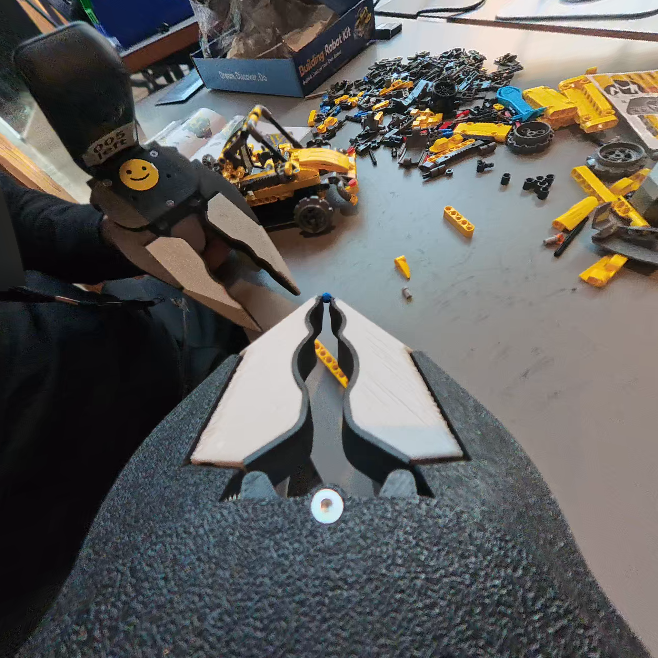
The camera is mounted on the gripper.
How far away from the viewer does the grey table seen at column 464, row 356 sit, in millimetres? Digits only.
196
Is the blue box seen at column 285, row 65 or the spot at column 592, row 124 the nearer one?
spot at column 592, row 124
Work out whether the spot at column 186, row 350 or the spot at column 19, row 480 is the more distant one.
spot at column 186, row 350
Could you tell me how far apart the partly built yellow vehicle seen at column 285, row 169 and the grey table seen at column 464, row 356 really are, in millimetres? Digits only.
224
